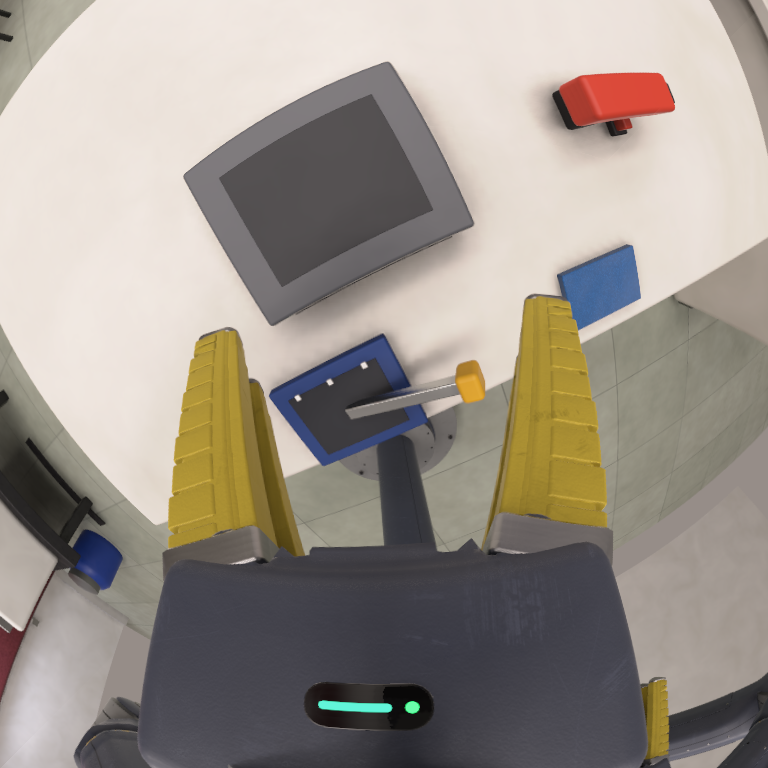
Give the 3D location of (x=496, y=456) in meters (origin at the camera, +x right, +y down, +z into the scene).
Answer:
(0.547, 0.353, 1.521)

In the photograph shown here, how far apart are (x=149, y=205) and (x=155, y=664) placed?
427mm

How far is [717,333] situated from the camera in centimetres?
128.2

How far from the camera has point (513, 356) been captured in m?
0.404

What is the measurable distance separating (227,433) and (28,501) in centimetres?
374.0

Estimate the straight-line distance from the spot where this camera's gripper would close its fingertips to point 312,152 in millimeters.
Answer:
202

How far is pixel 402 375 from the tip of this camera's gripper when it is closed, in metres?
0.241

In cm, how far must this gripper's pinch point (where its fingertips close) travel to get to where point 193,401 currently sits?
8.2

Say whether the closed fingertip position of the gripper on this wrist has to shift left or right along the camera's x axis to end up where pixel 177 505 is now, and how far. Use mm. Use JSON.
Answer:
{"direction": "left", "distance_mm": 49}

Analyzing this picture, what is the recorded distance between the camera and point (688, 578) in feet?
6.719

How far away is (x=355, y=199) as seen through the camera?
247 mm

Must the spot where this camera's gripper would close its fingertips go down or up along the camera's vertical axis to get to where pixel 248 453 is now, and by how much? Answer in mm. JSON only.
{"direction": "down", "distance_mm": 35}

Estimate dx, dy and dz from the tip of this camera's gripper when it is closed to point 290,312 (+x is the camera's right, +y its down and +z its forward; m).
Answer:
(-0.085, -0.049, 0.145)

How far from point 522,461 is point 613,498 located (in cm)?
249.9

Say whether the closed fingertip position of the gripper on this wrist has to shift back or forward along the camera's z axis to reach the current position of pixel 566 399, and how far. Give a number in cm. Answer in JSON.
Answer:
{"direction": "back", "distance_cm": 6.8}

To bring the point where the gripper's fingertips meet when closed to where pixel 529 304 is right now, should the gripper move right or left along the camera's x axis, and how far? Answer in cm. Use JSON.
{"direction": "right", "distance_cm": 5.9}

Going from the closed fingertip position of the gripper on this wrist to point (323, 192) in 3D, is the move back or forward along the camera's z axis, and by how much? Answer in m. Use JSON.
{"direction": "forward", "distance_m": 0.096}

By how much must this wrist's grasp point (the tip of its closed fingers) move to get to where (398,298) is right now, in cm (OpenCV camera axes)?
(1.7, -7.9, 21.5)

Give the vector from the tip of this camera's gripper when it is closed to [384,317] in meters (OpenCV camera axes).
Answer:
(0.001, -0.059, 0.224)

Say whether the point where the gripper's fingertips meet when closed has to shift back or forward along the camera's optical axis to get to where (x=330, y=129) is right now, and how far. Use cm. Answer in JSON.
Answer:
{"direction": "forward", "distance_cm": 7.0}
